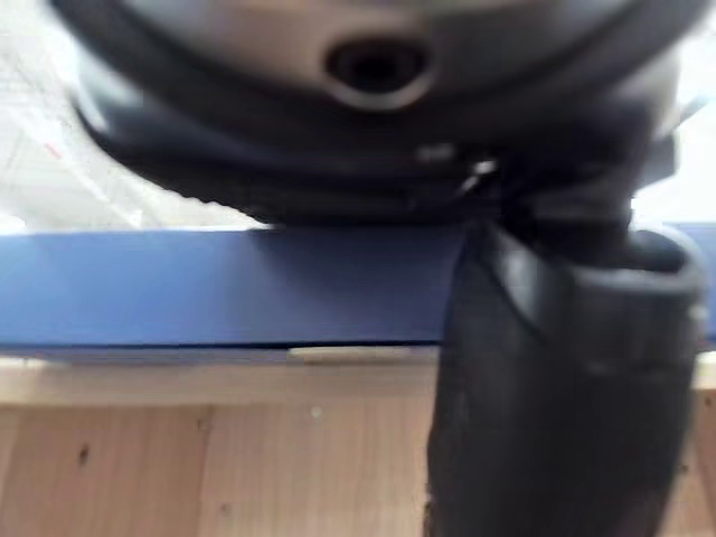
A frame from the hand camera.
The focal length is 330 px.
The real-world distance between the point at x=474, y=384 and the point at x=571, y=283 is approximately 2.0 centimetres.
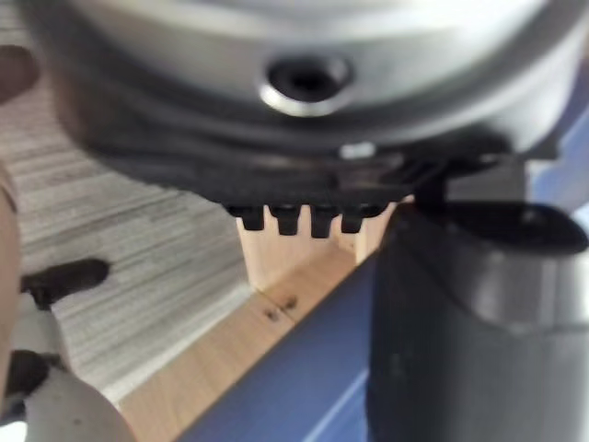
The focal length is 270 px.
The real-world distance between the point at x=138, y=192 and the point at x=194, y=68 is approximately 64.4 centimetres.
